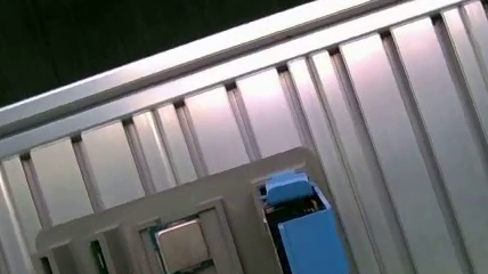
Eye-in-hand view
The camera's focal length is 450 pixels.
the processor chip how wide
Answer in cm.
3.1
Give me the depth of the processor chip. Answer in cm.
30.7
